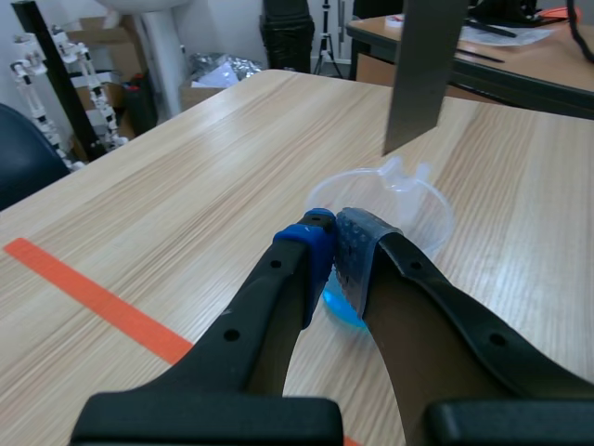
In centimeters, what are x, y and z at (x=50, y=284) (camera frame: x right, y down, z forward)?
(-21.7, 4.8, 31.4)

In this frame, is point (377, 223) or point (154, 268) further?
point (154, 268)

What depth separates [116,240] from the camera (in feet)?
1.165

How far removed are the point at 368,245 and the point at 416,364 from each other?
0.107 ft

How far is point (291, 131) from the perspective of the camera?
513 mm

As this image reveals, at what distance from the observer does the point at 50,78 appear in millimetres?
1544

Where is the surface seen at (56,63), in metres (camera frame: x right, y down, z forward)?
(-1.024, -0.696, 1.514)

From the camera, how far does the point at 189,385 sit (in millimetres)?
54

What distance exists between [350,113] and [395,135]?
15.85 inches

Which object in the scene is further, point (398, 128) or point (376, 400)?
point (376, 400)

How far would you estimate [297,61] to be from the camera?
7.435 feet

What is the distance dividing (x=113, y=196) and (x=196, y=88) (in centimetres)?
194.2

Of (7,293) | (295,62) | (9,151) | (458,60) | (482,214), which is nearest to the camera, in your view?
(7,293)

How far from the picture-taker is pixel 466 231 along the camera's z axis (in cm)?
34.3

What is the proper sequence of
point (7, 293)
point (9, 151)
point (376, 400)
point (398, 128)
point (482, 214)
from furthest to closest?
point (9, 151)
point (482, 214)
point (7, 293)
point (376, 400)
point (398, 128)

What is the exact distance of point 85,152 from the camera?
176.7cm

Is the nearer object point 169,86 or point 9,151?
point 9,151

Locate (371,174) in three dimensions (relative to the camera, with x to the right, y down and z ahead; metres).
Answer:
(0.052, -0.040, 0.267)

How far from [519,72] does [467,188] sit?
0.366 meters

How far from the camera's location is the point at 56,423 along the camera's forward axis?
0.744ft

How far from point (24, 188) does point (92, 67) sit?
150.6cm

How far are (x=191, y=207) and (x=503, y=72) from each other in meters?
0.570

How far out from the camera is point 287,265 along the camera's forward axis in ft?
0.281
